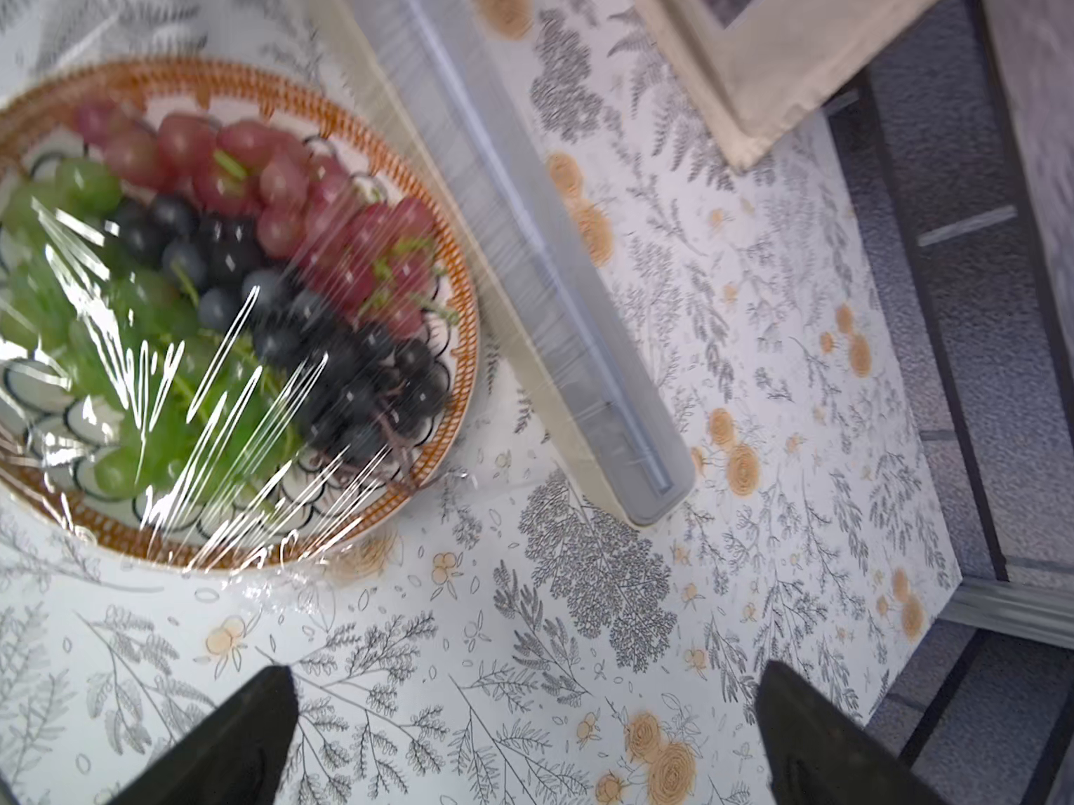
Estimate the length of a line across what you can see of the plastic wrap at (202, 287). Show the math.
Actual span ≈ 20.0 cm
Opposite edges: (121, 552), (268, 74)
Apparent span = √((268 − 121)² + (552 − 74)²) = 500 px
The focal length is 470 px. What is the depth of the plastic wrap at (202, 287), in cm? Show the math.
Depth = focal length × actual span ÷ apparent span = 470 × 20.0 ÷ 500 = 18.8 cm
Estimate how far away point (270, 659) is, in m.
0.23
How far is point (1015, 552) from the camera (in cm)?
52.7
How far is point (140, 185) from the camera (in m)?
0.19
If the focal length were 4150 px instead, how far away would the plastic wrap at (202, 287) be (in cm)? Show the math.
Depth = focal length × actual span ÷ apparent span = 4150 × 20.0 ÷ 500 = 166.0 cm
